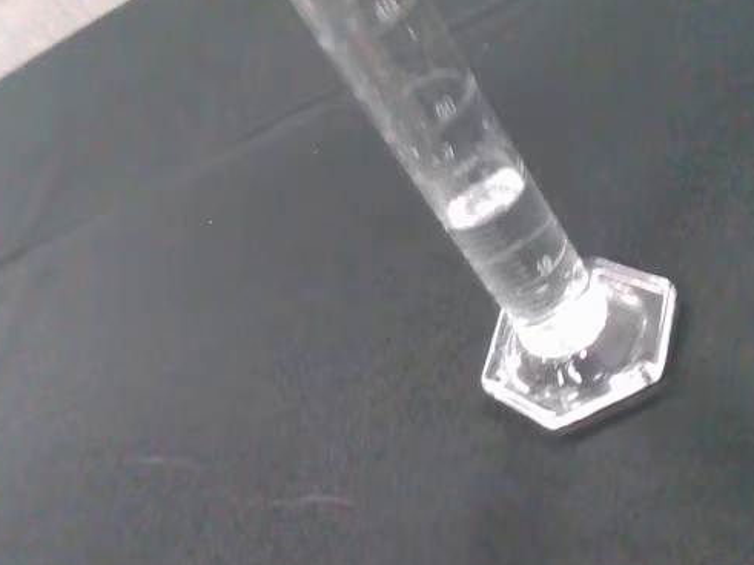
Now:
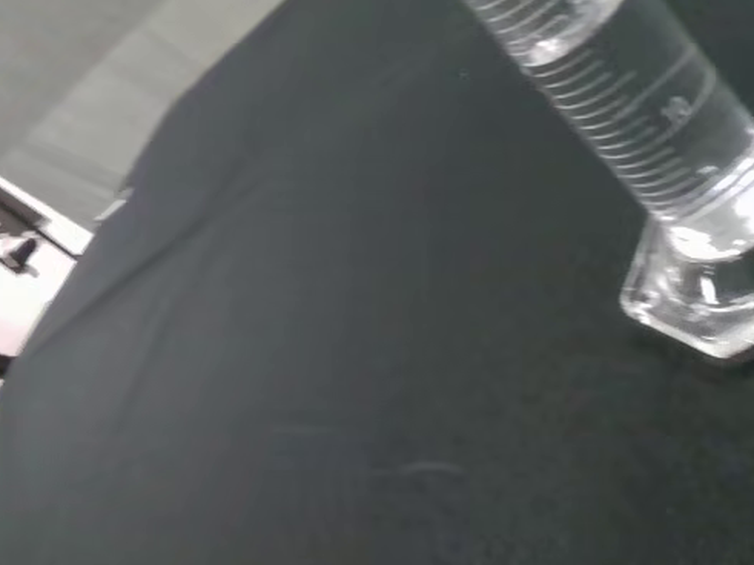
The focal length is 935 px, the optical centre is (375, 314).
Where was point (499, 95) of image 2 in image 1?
[351, 179]
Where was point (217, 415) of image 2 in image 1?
[85, 444]
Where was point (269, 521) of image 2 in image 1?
[163, 543]
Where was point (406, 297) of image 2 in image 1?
[279, 351]
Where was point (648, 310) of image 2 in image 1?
[500, 389]
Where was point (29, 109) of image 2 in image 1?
out of view
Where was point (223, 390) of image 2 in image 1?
[88, 421]
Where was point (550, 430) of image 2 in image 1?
[424, 475]
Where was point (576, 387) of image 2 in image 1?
[443, 442]
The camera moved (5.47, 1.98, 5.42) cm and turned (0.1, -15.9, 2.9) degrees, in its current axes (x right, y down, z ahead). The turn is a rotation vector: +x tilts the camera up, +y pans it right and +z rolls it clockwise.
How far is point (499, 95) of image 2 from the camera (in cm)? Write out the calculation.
Same point in image 1: (351, 179)
Lens distortion: small
With the camera's turn undone = (351, 179) rotated by (-0.1, 15.9, -2.9) degrees = (608, 171)
Parallax in x = 608 - 499 = 109 px
Pixels from centre = 608 - 375 = 233 px
Depth = (focal length * move right - pixels from centre * move ahead) / parallax = (935 * 5.47 - 233 * 5.42) / 109 = (5114.45 - 1262.86) / 109 = 3851.59 / 109 = 35.3 cm
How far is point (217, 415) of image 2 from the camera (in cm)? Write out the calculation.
Same point in image 1: (85, 444)
Lens distortion: small
With the camera's turn undone = (85, 444) rotated by (-0.1, 15.9, -2.9) degrees = (360, 447)
Parallax in x = 360 - 217 = 143 px
Pixels from centre = 360 - 375 = -15 px
Depth = (focal length * move right - pixels from centre * move ahead) / parallax = (935 * 5.47 - (-15) * 5.42) / 143 = (5114.45 - (-81.3)) / 143 = 5195.75 / 143 = 36.3 cm
